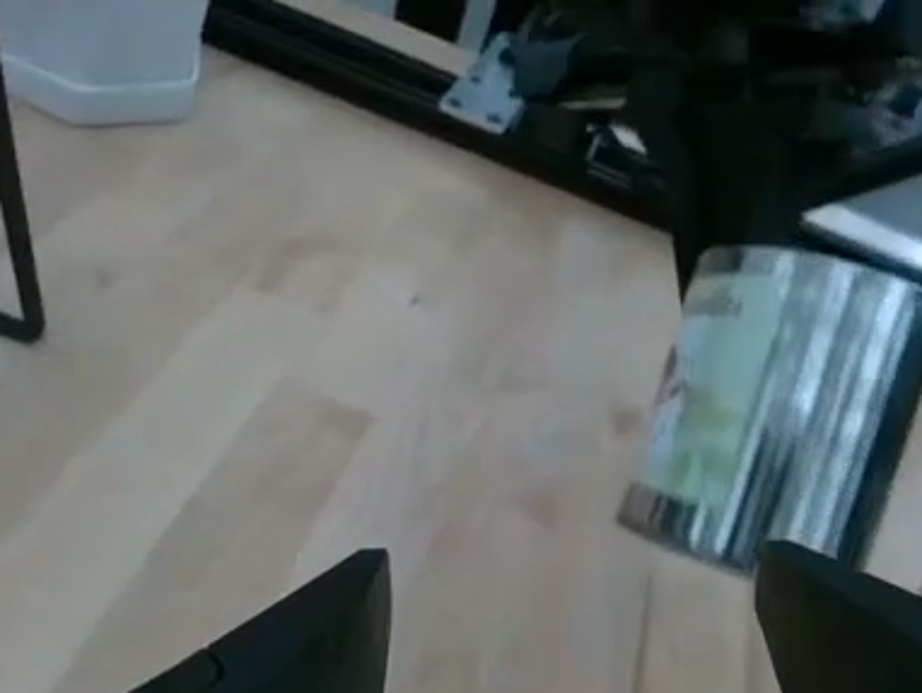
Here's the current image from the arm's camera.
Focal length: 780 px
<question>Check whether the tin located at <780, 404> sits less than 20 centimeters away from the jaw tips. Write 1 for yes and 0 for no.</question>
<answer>1</answer>
